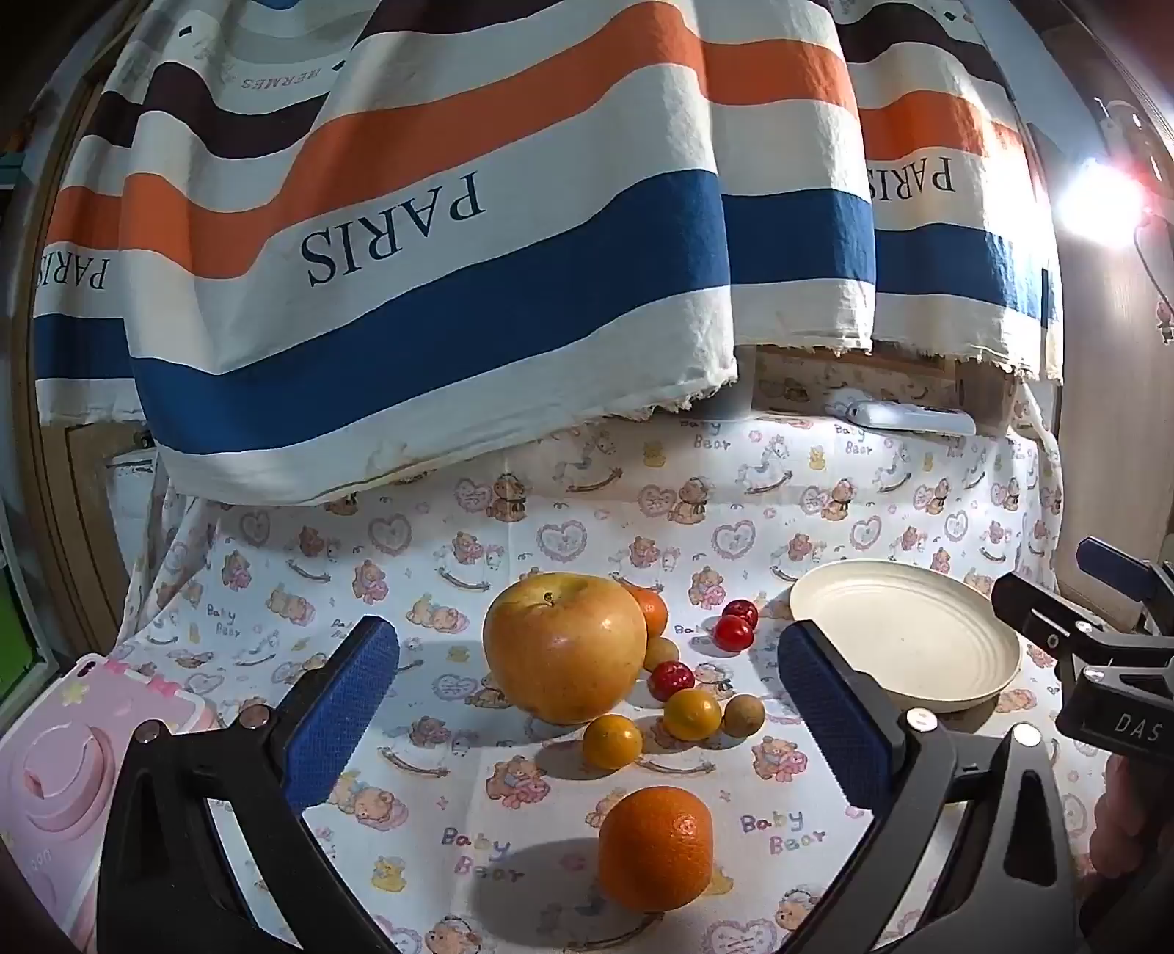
To put the big yellow apple where the striped cloth at <348, 243> is, should it go right or left in the photo? Format: JSON
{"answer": "left"}
Considering only width, is the big yellow apple narrow enough to pass between fingers opened to 150 mm? Format: JSON
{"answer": true}
Picture-wise, does getting the striped cloth at <348, 243> to the orange at <658, 833> require moving it down or up? Format: JSON
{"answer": "down"}
Depth from the camera, the orange at <658, 833> as reference: is the big yellow apple farther or closer? Format: JSON
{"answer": "farther"}
